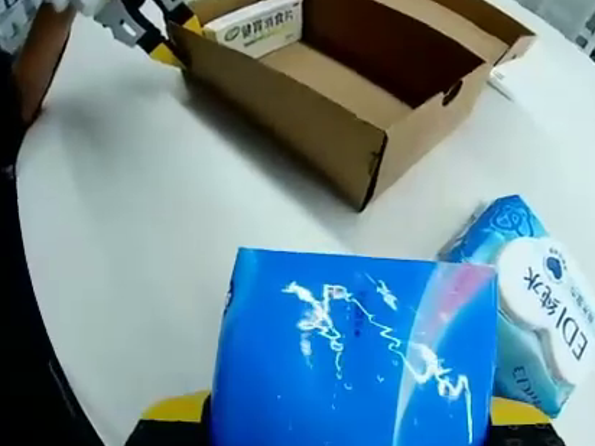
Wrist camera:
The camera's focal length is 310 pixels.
**Question:** Now determine: the soft blue pack at pixel (x=347, y=416) or the white table at pixel (x=166, y=243), which is farther from the camera? Reply in plain English.
**Answer:** The white table is farther.

**Question:** How far off is the open brown cardboard shoe box at pixel (x=338, y=71) from whoever took this picture, in centimeters? A rough figure will do. Reply in plain English.
**Answer:** Close to 31 cm.

**Question:** what depth is the surface at (x=289, y=210) at
(Unit: centimeters) A rough figure will do. Reply in plain English.
**Answer:** I'd say 24 cm.

**Question:** I'm checking: the small white carton at pixel (x=256, y=25) further than 21 cm from the camera?
**Answer:** Yep

**Question:** Tell me which of the surface at (x=148, y=374) and the surface at (x=422, y=368) is more distant from the lens. Reply in plain English.
**Answer:** I'd go with the surface at (x=148, y=374).

